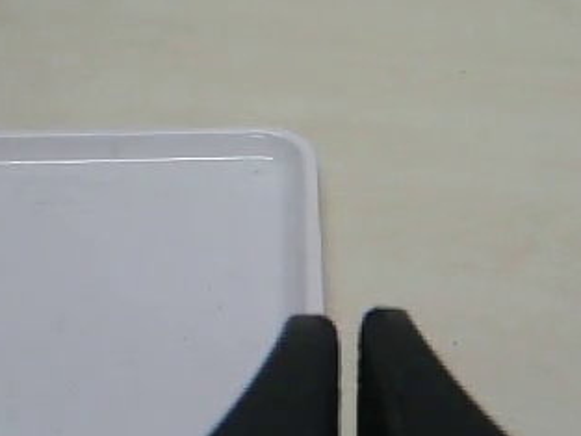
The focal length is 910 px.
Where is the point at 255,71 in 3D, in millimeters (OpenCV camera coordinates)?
(-21, -89, 550)

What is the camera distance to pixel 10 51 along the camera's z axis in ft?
1.874

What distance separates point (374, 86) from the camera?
53.6 centimetres

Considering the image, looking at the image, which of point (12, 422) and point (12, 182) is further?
point (12, 182)

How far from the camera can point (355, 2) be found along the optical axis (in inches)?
24.56

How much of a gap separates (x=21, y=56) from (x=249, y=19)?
14.7 centimetres

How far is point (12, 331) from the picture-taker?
0.384 m

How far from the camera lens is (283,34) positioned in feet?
1.929

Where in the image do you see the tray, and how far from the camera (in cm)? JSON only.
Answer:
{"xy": [77, 351], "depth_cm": 37.4}

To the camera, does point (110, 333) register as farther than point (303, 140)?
No

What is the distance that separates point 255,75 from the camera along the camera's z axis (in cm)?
54.6

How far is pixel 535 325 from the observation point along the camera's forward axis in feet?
1.260

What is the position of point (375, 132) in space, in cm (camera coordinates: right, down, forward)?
(4.7, -4.7, 49.8)

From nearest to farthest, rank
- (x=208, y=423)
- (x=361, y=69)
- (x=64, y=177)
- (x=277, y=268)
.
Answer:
(x=208, y=423) → (x=277, y=268) → (x=64, y=177) → (x=361, y=69)

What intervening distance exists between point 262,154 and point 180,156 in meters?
0.042

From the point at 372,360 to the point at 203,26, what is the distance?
1.702 ft

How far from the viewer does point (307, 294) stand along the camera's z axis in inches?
15.23

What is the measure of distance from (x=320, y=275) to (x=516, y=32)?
27.7 cm
